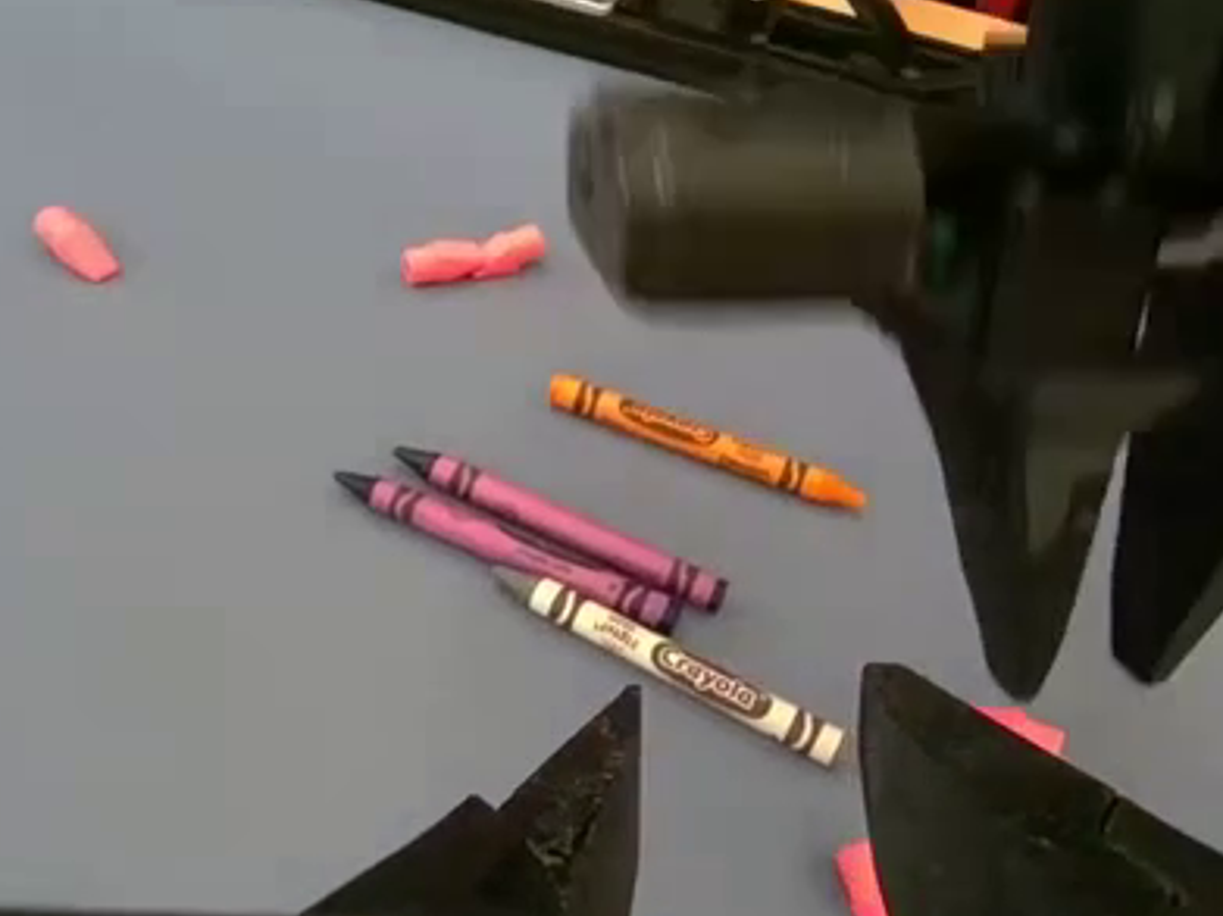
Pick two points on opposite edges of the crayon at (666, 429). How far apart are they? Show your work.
Real size ~ 9.1 cm
Opposite edges: (552, 388), (863, 501)
Apparent size = sqrt((863 - 552)**2 + (501 - 388)**2) = 331 px
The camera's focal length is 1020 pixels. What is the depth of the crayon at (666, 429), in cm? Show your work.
Distance = focal length * real size / apparent size = 1020 * 9.1 / 331 = 28.0 cm
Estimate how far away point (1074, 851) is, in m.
0.064
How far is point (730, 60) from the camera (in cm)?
41.6
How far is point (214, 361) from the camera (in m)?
0.276
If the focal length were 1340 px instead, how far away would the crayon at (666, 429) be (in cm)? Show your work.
Distance = focal length * real size / apparent size = 1340 * 9.1 / 331 = 36.8 cm
